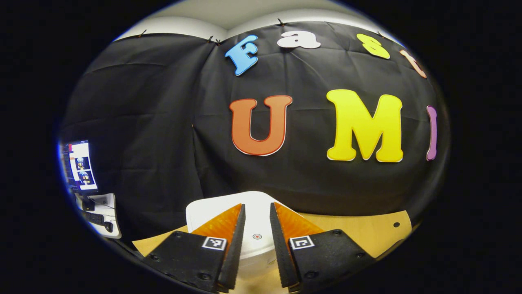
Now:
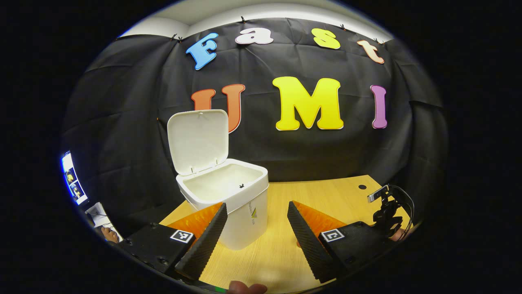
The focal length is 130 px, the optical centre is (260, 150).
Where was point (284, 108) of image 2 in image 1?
[339, 131]
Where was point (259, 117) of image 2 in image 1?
[307, 139]
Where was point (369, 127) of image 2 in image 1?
[424, 159]
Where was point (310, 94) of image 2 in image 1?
[372, 115]
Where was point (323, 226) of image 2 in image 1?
on the gripper
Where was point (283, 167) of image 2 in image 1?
[327, 201]
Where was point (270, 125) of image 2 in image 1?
[319, 151]
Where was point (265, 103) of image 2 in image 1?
[315, 122]
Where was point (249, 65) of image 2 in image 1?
[297, 72]
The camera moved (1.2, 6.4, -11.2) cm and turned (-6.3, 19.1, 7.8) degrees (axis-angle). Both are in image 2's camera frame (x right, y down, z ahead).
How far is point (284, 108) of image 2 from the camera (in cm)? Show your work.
In image 1: (339, 131)
Lens distortion: too large to triangulate
Depth by eye ≈ 57.4 cm
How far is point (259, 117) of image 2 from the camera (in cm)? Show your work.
In image 1: (307, 139)
Lens distortion: too large to triangulate
Depth by eye ≈ 60.1 cm
